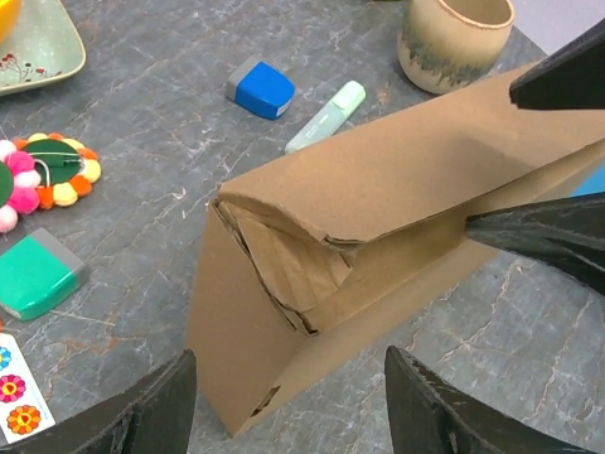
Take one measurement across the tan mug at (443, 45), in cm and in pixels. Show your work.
Physical span ≈ 9.8 cm
Opposite edges: (398, 45), (504, 45)
Span in the image = 504 - 398 = 106 px
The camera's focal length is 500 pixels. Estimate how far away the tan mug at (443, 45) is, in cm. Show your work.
Distance = focal length × physical span / span in the image = 500 × 9.8 / 106 = 46.2 cm
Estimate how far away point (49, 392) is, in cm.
30.1
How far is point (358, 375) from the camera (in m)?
0.36
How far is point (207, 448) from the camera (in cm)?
30.9
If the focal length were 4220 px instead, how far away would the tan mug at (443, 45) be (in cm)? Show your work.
Distance = focal length × physical span / span in the image = 4220 × 9.8 / 106 = 390.2 cm
